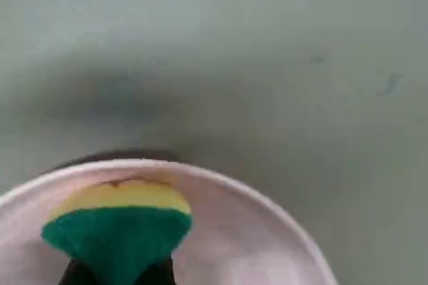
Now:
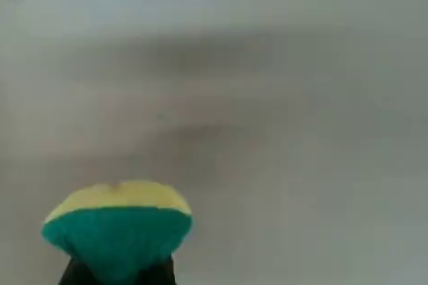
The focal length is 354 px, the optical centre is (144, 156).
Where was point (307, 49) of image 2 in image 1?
out of view
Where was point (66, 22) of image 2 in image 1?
out of view
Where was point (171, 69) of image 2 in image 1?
out of view
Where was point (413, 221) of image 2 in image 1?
out of view
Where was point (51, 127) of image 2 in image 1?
out of view
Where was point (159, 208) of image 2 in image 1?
moved
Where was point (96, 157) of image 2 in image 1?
out of view
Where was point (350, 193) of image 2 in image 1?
out of view
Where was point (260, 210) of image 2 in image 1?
out of view
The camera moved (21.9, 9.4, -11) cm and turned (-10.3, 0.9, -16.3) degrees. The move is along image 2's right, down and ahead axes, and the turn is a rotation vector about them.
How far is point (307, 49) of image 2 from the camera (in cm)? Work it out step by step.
Same point in image 1: out of view, so can't triangulate
Depth by eye ≈ 27.6 cm
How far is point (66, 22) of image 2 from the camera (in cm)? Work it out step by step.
Same point in image 1: out of view, so can't triangulate
Depth by eye ≈ 27.4 cm
